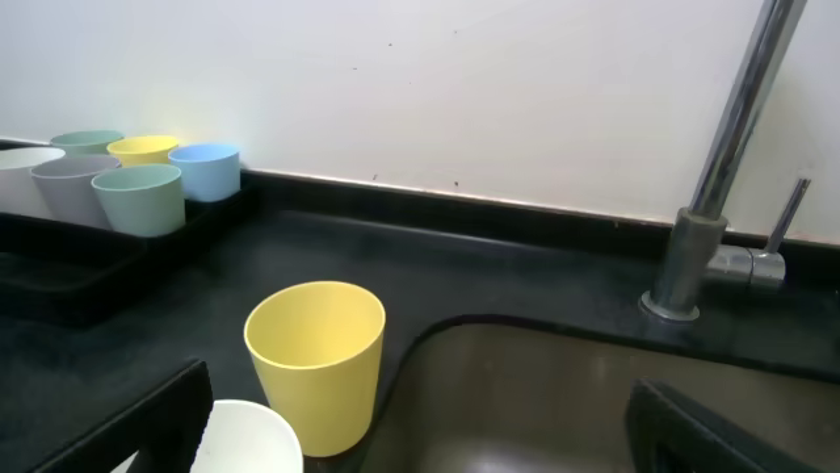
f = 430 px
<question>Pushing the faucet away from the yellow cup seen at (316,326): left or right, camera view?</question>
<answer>Right</answer>
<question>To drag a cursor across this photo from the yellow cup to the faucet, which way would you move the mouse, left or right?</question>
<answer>Right</answer>
